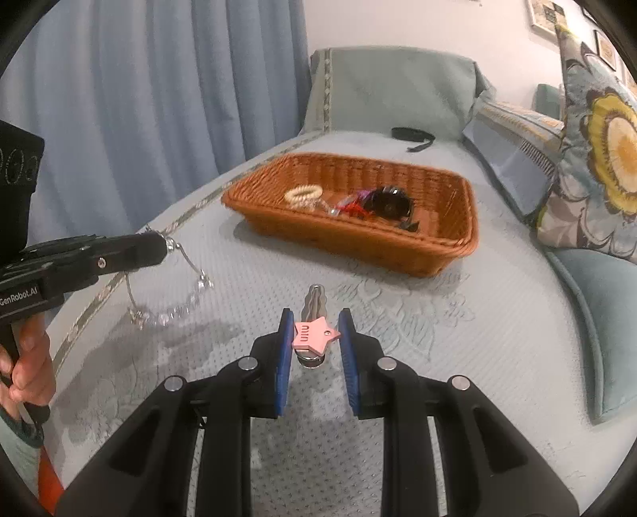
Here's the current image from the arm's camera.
Query: Let me know how far beyond the spot at pixel (526, 292) the spot at pixel (168, 76) sits along the viewing direction. Give it in metres. Reply in plain English.
Result: The depth of the spot at pixel (168, 76) exceeds that of the spot at pixel (526, 292) by 0.230 m.
Query: Let me know how far beyond the spot at pixel (290, 446) the spot at pixel (409, 210) sits along the viewing direction. Give it in metres. Reply in plain English.
Result: The depth of the spot at pixel (409, 210) exceeds that of the spot at pixel (290, 446) by 0.131 m.
Query: Let me know how far beyond the spot at pixel (409, 358) the spot at pixel (133, 331) sits along the viewing direction. Give it in metres. Reply in plain English.
Result: The depth of the spot at pixel (133, 331) exceeds that of the spot at pixel (409, 358) by 0.033 m.
Query: I want to know how far the spot at pixel (277, 109) is from the spot at pixel (409, 210). Give it in metres. Reply in plain English.
Result: The distance separating the spot at pixel (277, 109) and the spot at pixel (409, 210) is roughly 0.961 m.
Query: From the camera, how far is the spot at pixel (277, 109)? Give it in metres. Reply in plain English.
Result: From the lens, the spot at pixel (277, 109) is about 0.943 m away.
Query: Give me the direct distance from the spot at pixel (168, 76) to the spot at pixel (290, 446). Give it in metres. Reply in plain English.
Result: The distance separating the spot at pixel (168, 76) and the spot at pixel (290, 446) is roughly 0.811 m.
Query: Can you measure the spot at pixel (526, 292) to the spot at pixel (409, 358)? Give it in metres. Reply in plain English.
Result: The estimated distance from the spot at pixel (409, 358) to the spot at pixel (526, 292) is 0.187 m.
